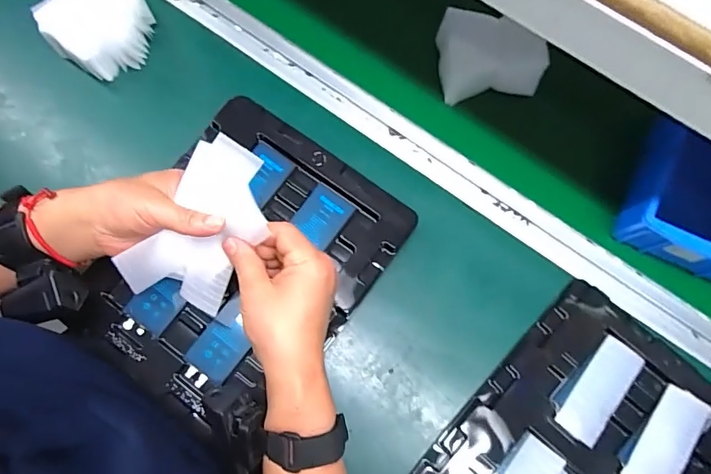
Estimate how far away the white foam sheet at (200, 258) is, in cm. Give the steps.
Endpoints: (236, 143), (135, 295)
Actual size ~ 14.2 cm
Apparent size = sqrt((236 - 135)**2 + (295 - 143)**2) = 182 px
Focal length ~ 460 px
Depth = focal length * actual size / apparent size = 460 * 14.2 / 182 = 35.9 cm
